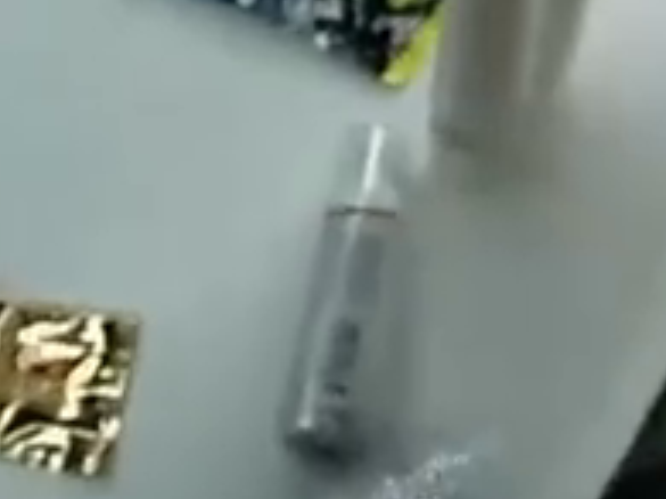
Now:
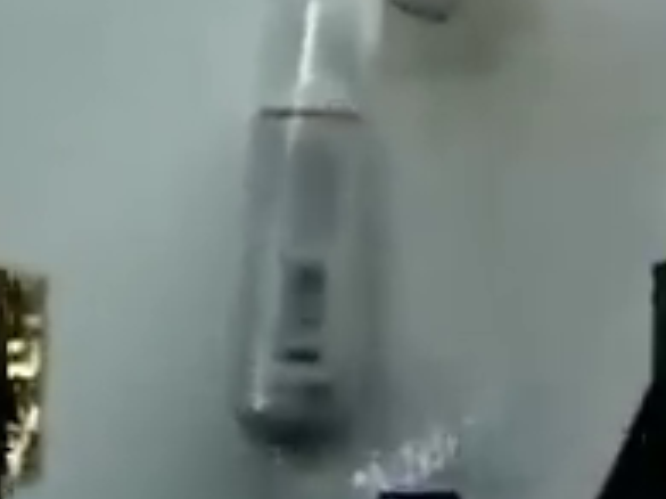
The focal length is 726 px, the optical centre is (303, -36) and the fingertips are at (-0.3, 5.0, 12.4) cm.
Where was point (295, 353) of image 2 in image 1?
[334, 387]
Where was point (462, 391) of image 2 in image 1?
[466, 438]
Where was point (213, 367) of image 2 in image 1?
[268, 399]
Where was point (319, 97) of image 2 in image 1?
[378, 201]
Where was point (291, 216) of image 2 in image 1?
[343, 289]
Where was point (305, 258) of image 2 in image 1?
[348, 317]
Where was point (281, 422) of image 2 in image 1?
[320, 438]
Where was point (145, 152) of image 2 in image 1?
[231, 234]
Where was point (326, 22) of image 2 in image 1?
[387, 145]
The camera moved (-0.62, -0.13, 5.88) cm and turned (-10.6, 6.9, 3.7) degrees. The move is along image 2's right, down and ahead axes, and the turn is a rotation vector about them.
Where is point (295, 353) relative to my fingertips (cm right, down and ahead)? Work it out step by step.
In image 1: (334, 387)
Lens distortion: too large to triangulate
Estimated depth ~ 14.8 cm
Right of the camera ~ -0.2 cm
Down from the camera ~ 8.8 cm
From the fingertips = (right, down, depth) - fingertips = (-0.2, 8.8, 14.8) - (-0.3, 5.0, 12.4) = (0.1, 3.8, 2.4) cm
Between the fingers? no
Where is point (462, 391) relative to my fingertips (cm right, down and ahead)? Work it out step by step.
In image 1: (466, 438)
Lens distortion: too large to triangulate
Estimated depth ~ 16.4 cm
Right of the camera ~ 4.2 cm
Down from the camera ~ 11.2 cm
From the fingertips = (right, down, depth) - fingertips = (4.2, 11.2, 16.4) - (-0.3, 5.0, 12.4) = (4.5, 6.2, 4.0) cm
Between the fingers? no
